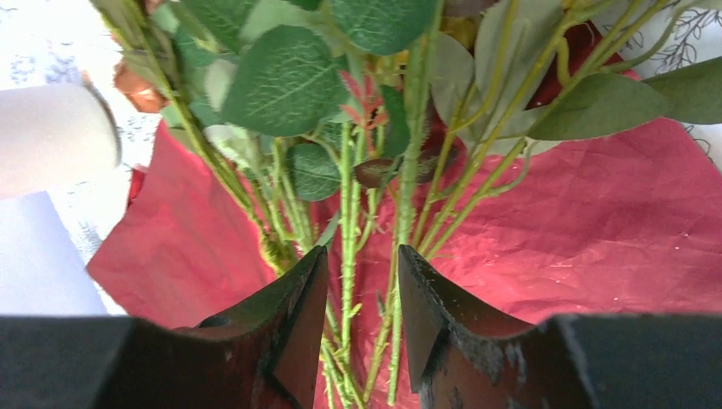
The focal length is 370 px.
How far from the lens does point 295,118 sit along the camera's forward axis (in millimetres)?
116

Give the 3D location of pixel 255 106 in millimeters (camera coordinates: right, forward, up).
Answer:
(-33, 111, 31)

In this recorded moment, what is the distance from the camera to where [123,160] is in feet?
1.27

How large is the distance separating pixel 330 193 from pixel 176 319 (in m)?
0.33

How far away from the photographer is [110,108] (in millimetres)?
362

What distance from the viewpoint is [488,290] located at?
208mm

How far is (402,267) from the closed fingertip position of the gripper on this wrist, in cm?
2.3

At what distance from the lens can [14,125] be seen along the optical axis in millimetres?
306

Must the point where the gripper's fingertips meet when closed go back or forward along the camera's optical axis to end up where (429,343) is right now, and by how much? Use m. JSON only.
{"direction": "back", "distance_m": 0.073}

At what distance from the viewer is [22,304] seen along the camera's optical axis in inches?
23.52

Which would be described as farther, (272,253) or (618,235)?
(272,253)

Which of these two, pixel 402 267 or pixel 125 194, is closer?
pixel 402 267

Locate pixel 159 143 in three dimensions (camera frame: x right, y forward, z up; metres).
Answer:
(-0.181, 0.323, 0.057)

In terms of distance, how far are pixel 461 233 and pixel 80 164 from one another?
36.7cm

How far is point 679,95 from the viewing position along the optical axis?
0.361ft

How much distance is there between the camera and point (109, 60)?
0.33m

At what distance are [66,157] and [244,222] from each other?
0.19 metres

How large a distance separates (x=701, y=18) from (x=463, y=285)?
152 millimetres

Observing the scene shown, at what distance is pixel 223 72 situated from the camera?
6.01 inches

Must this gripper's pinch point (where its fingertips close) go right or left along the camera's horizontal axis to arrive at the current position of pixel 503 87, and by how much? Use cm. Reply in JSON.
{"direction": "right", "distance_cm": 5.6}

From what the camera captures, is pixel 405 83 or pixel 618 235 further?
pixel 618 235

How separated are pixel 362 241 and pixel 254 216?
2.93 inches

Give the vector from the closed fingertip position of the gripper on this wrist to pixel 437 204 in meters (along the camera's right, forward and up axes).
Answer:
(0.038, 0.041, 0.021)

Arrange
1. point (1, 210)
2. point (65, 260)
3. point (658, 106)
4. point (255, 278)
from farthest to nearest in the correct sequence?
point (65, 260) → point (1, 210) → point (255, 278) → point (658, 106)

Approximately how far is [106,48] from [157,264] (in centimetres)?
21.7

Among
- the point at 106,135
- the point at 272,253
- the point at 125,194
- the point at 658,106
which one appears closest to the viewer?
the point at 658,106

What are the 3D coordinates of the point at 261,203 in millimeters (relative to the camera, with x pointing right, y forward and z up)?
(-63, 227, 3)
